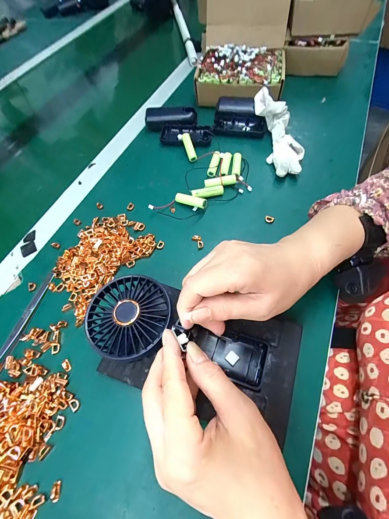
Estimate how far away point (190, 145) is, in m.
0.420
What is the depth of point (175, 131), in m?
0.454
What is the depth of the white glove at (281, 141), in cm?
40.0
